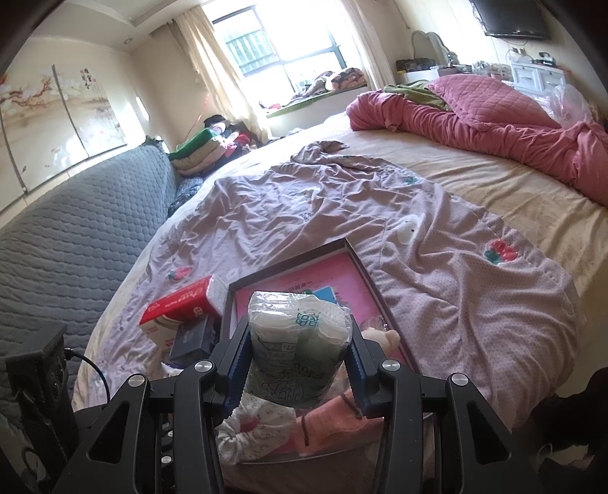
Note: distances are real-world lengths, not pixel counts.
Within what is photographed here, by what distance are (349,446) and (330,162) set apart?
2.496 ft

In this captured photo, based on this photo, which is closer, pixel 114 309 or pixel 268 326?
pixel 268 326

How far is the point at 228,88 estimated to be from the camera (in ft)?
6.70

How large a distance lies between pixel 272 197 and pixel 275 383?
69.1 cm

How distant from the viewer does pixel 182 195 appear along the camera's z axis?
4.661 ft

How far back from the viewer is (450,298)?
251mm

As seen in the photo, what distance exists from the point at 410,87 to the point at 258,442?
1404mm

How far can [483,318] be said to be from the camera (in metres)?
0.22

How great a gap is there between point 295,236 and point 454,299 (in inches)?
12.99

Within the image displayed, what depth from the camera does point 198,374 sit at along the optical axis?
0.07m

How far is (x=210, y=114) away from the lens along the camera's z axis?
2272 mm

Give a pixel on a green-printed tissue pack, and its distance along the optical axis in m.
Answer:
[300, 342], 0.098 m

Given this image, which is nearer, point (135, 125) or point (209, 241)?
point (209, 241)

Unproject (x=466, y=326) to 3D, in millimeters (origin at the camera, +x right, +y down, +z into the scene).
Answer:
(194, 77, 216)

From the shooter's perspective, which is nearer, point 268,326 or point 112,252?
point 268,326

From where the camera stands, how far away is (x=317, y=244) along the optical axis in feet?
1.51

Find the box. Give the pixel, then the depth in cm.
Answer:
[353, 281], 34.9 cm

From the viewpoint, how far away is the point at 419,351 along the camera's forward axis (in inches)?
8.75

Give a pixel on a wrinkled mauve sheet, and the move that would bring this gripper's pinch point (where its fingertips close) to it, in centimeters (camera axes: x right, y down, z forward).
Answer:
(323, 198), offset (5.6, -18.5, 41.6)

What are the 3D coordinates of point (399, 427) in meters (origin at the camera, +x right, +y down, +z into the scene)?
(0.028, 0.047, 0.049)
